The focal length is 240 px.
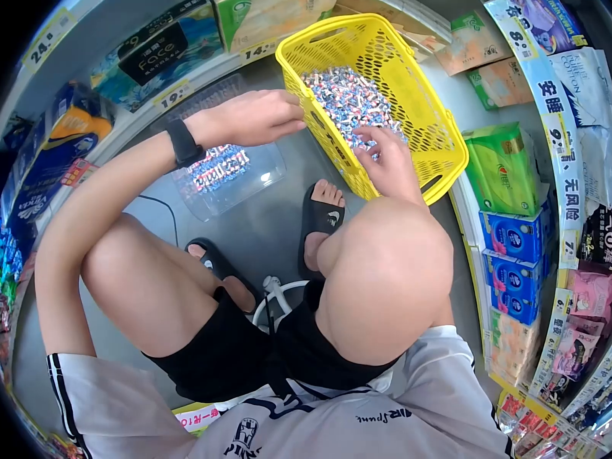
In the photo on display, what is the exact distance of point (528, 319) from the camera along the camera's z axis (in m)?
0.527

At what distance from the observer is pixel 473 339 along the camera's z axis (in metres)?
0.991

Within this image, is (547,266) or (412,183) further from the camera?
(547,266)

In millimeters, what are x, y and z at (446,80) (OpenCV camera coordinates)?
(443, -503, 556)

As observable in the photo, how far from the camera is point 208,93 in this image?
552mm

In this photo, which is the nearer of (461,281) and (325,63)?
(325,63)

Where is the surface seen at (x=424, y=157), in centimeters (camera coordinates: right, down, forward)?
(33.9, -21.5, 60.0)

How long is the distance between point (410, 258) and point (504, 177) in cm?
59.2

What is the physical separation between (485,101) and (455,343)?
797 millimetres

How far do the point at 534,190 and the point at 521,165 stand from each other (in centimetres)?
10.6

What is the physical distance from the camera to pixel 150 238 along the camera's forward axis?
0.871 feet

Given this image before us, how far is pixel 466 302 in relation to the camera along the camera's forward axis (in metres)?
0.906

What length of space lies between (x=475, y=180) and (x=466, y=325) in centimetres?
84.7

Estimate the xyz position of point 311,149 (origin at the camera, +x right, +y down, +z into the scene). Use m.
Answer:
(0.012, -0.233, 0.663)

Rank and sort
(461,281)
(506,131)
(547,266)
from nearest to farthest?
(506,131) → (547,266) → (461,281)

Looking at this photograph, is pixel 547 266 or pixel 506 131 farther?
pixel 547 266

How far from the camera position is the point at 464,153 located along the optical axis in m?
0.476

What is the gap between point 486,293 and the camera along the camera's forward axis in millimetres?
725

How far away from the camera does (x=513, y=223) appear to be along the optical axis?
503 millimetres

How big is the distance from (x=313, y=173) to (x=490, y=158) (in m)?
0.520

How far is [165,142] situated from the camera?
207 millimetres

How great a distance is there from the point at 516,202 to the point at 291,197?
673 millimetres

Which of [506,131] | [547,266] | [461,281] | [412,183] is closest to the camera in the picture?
[412,183]
